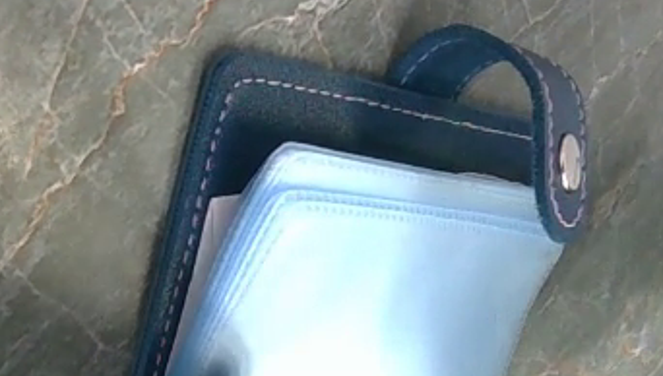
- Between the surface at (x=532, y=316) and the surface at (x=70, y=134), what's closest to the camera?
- the surface at (x=70, y=134)
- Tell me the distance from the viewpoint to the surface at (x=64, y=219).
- around 11.6 centimeters
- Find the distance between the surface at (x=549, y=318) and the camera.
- around 24.2 centimeters
